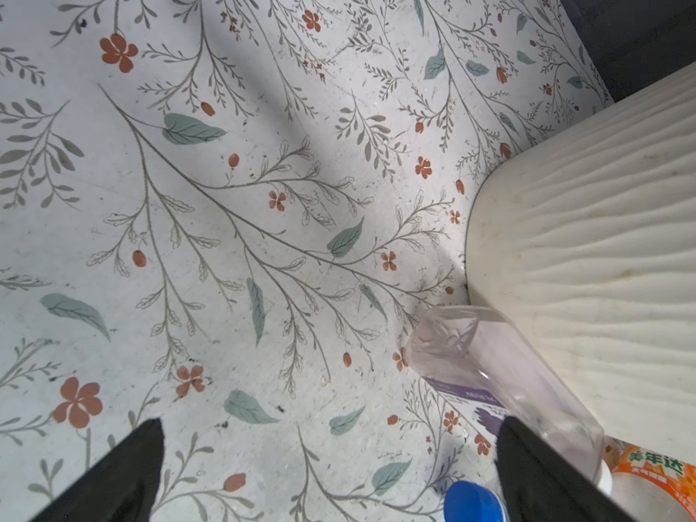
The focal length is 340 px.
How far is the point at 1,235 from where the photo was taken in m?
0.138

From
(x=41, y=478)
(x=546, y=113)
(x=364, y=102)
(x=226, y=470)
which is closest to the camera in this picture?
(x=41, y=478)

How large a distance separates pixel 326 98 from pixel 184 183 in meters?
0.111

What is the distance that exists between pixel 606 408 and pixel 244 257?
0.747 ft

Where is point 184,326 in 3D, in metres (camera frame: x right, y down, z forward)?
(-0.084, 0.031, 0.170)

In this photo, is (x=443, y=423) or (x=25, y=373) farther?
(x=443, y=423)

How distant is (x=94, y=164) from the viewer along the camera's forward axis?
15.8cm

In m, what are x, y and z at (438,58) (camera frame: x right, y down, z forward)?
(0.077, -0.164, 0.290)

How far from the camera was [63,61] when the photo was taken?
0.509 ft

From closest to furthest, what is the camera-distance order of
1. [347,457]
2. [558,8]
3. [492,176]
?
1. [347,457]
2. [492,176]
3. [558,8]

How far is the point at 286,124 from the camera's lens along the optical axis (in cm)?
21.2

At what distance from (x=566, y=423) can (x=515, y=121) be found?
0.251 meters

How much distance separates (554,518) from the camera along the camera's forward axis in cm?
7.6

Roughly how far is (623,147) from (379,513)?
0.242 m

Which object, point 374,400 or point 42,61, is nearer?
point 42,61

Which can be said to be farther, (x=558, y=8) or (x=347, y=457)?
(x=558, y=8)

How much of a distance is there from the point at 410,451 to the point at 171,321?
169mm

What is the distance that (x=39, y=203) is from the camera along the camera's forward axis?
145 mm

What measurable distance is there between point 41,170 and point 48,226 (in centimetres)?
2.5

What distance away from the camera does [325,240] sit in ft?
0.709

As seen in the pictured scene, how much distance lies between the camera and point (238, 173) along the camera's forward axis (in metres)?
0.193

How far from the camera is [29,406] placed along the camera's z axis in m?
0.137

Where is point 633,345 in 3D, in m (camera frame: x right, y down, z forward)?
(0.143, 0.039, 0.180)
